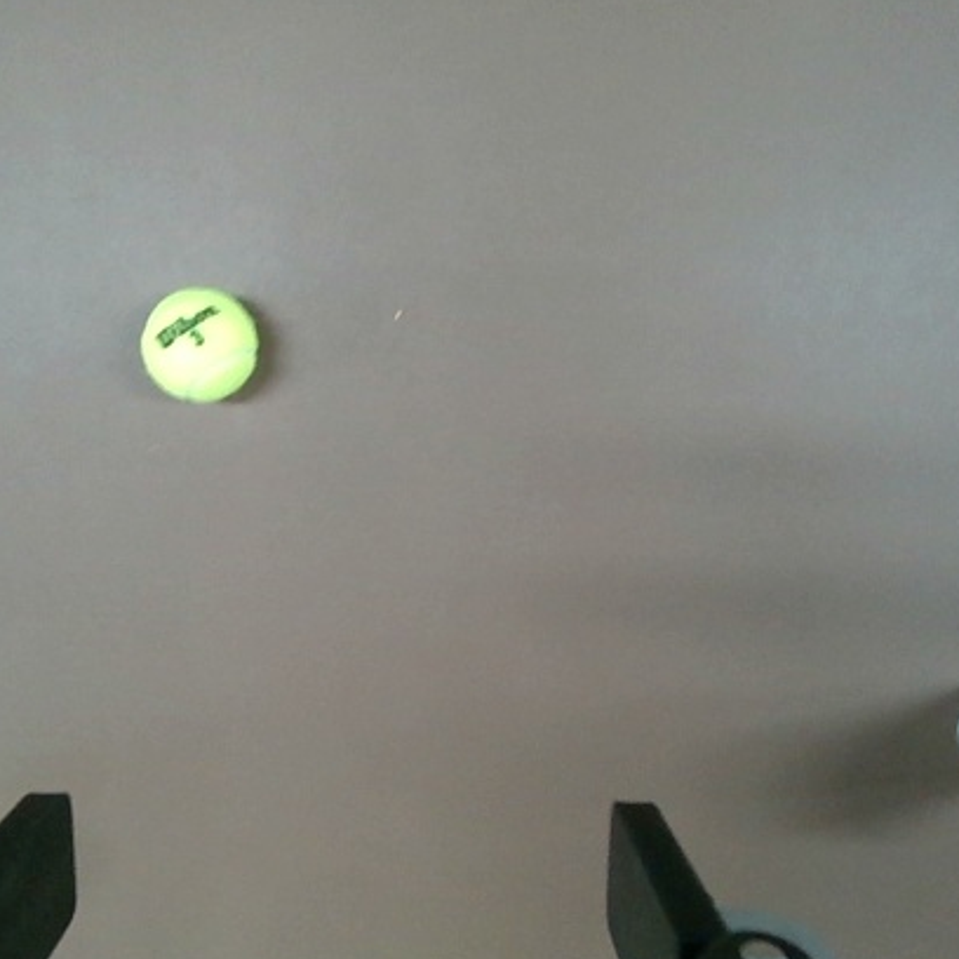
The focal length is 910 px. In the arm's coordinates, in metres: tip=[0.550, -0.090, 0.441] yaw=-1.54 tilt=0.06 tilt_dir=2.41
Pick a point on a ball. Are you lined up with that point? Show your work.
Ball: pixel (200, 332)
Where the gripper would land: (414, 512)
Gap right in the picture ≈ -0.121 m
Gap up in the picture ≈ 0.117 m
Picture right, in the arm's axes = (cos(yaw), sin(yaw)) = (cos(-1.54), sin(-1.54)) = (0.031, -1.000)
Picture up, in the arm's axes = (-sin(yaw), cos(yaw)) = (1.000, 0.031)
Move = gap right × picture right + gap up × picture up = -0.121 × (0.031, -1.000) + 0.117 × (1.000, 0.031) = (0.113, 0.125) m
New position = tip + move = (0.550, -0.090) + (0.113, 0.125) = (0.663, 0.035) m
Length of the move = √(0.113² + 0.125²) = 0.169 m
Lined up (within 0.02 m)? 0.169 ≥ 0.02, so no
